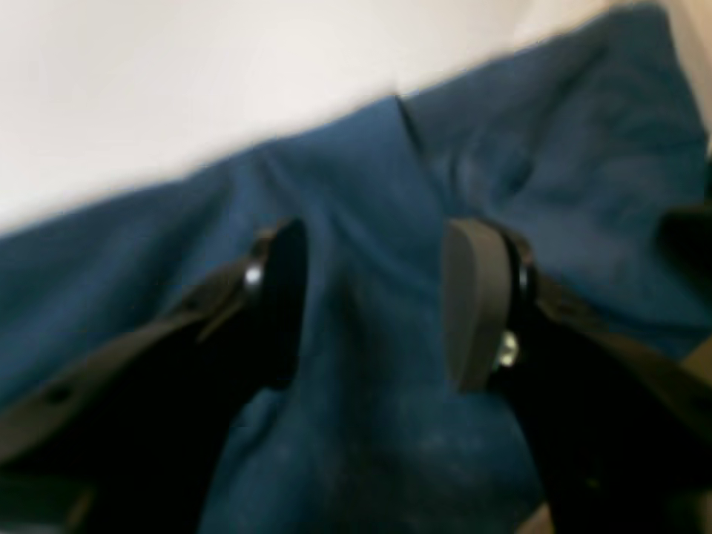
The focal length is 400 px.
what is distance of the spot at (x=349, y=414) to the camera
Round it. Seen from the camera, the spot at (x=349, y=414) lies at a depth of 6 in.
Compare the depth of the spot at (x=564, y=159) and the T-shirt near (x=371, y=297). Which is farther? Out of the spot at (x=564, y=159) and the T-shirt near (x=371, y=297), the one further from the camera is the spot at (x=564, y=159).
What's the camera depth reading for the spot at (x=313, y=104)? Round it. The camera sees the spot at (x=313, y=104) at a depth of 7 in.
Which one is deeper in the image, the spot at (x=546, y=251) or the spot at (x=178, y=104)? Of the pair the spot at (x=178, y=104) and the spot at (x=546, y=251), the one farther out is the spot at (x=546, y=251).
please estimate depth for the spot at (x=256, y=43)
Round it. The range from the camera to the spot at (x=256, y=43) is 7 in.
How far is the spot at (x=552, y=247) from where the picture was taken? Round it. Measured from the camera, the spot at (x=552, y=247) is 7 in away.
